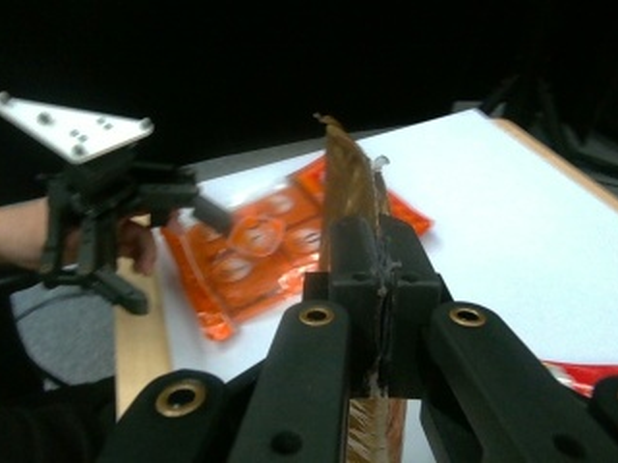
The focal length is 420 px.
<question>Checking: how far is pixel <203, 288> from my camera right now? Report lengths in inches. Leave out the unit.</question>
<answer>16.0</answer>
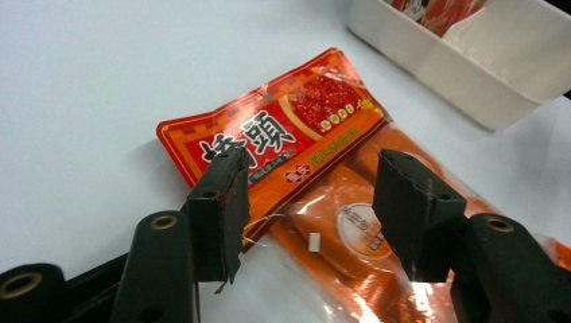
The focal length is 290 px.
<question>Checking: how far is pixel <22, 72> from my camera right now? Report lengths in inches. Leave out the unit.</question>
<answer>7.6</answer>
